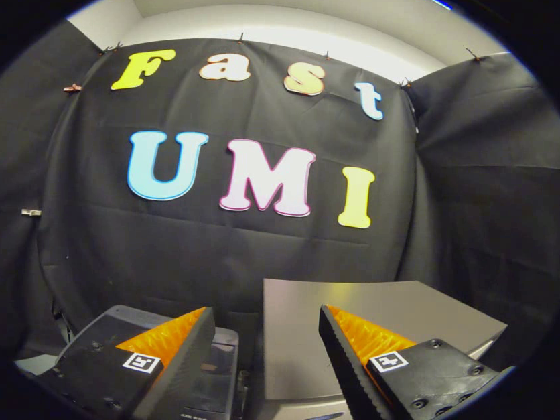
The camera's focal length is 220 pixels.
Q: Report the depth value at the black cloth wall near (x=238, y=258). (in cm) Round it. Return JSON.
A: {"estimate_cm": 27}
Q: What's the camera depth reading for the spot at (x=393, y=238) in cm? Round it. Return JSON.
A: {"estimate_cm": 31}
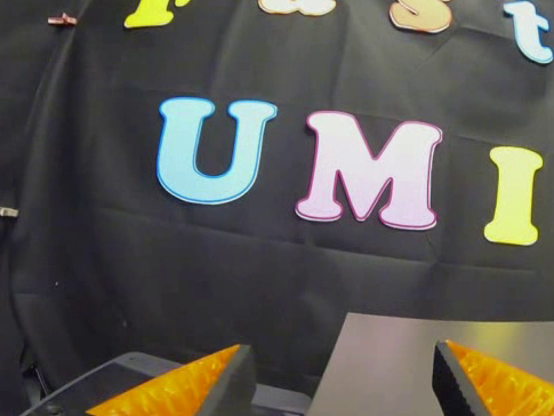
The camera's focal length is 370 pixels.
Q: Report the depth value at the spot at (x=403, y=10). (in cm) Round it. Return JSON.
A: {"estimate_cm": 32}
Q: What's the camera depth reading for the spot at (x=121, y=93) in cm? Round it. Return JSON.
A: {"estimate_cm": 34}
